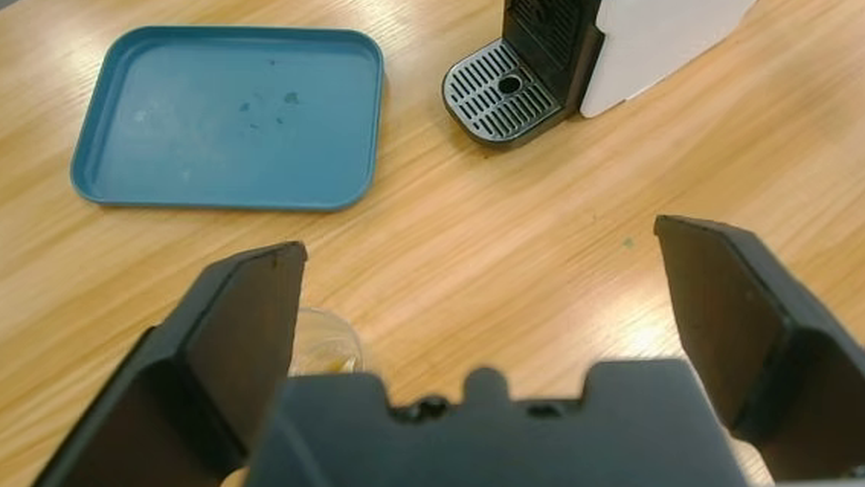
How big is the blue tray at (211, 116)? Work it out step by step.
True size ≈ 24.1 cm
Edge pixels: (87, 113), (377, 121)
Apparent size = sqrt((377 - 87)^2 + (121 - 113)^2) = 290 px
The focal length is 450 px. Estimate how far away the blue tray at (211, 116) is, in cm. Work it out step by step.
Distance = focal length * true size / apparent size = 450 * 24.1 / 290 = 37.4 cm
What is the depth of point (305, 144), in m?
0.38
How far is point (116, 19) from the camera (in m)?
0.41
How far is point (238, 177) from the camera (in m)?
0.36
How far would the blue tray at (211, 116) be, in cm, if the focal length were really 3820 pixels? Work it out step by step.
Distance = focal length * true size / apparent size = 3820 * 24.1 / 290 = 317.5 cm
